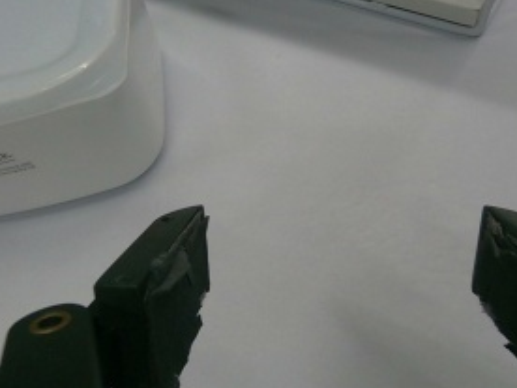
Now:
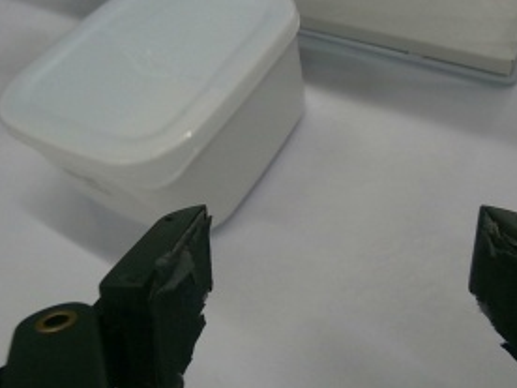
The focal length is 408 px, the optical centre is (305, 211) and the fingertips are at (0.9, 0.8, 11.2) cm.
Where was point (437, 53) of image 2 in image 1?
[400, 1]
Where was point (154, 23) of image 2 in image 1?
out of view
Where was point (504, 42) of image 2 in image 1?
out of view
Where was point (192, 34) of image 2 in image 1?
out of view
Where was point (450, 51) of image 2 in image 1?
out of view
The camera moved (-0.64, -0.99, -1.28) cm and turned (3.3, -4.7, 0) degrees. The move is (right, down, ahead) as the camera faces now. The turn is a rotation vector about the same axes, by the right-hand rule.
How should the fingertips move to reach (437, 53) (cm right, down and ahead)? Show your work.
Same point in image 1: (400, 1)
Lens distortion: small
With the camera's turn undone = (400, 1) rotated by (-3.3, 4.7, 0) degrees = (433, 26)
Disparity in y = 26 - 53 = -27 px
Pixels from centre = 26 - 211 = -185 px
Depth = (focal length * move down - pixels from centre * move ahead) / disparity = (408 * (-0.99) - (-185) * (-1.28)) / (-27) = (-403.92 - 236.8) / (-27) = -640.72 / (-27) = 23.7 cm
Right of the camera = (x - centre x) * depth / focal length = (437 - 305) * 23.7 / 408 = 7.7 cm
Down from the camera = (y - centre y) * depth / focal length = (53 - 211) * 23.7 / 408 = -9.2 cm
Offset = (right, down, depth) - fingertips = (7.7, -9.2, 23.7) - (0.9, 0.8, 11.2) = (6.8, -10.0, 12.5) cm
If I closed now, would that point be between the fingertips? no
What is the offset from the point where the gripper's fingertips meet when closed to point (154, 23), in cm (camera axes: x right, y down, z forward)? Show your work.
Same point in image 1: out of view, so can't triangulate
Depth by eye ~ 20.8 cm
Right of the camera ~ -7.8 cm
Down from the camera ~ -9.7 cm
Offset = (right, down, depth) - fingertips = (-7.8, -9.7, 20.8) - (0.9, 0.8, 11.2) = (-8.7, -10.5, 9.6) cm
If I closed now, would that point be between the fingertips? no
